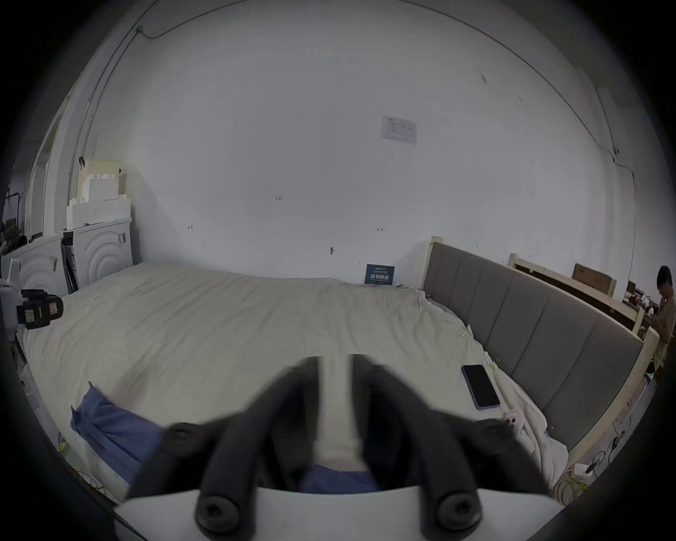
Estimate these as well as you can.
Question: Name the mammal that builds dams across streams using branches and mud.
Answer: The beaver

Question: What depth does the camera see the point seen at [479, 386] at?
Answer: Depth: 0.399m.

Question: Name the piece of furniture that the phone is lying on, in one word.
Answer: Bed

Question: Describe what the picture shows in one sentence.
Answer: A gripper is held over a bed with a pale sheet, a phone and some blue fabric on it, against a plain white wall, with a person at the far right.

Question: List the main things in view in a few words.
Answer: Bed, grey headboard, phone, blue cloth, boxes, person, gripper

